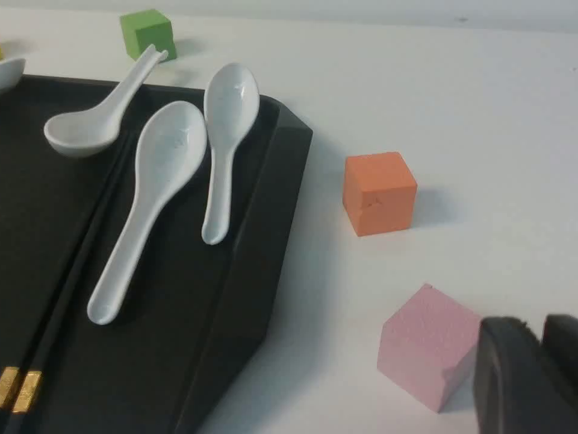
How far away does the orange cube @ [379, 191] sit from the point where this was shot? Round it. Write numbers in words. twenty-nine centimetres
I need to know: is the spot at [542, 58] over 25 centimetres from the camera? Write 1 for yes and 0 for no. 1
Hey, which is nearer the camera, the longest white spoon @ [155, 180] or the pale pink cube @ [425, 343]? the pale pink cube
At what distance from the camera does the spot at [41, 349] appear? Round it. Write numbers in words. twenty-five centimetres
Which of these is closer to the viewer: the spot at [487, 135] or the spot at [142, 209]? the spot at [142, 209]
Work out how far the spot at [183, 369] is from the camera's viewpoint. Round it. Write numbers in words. twenty-four centimetres
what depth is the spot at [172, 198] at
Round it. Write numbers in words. thirty-three centimetres
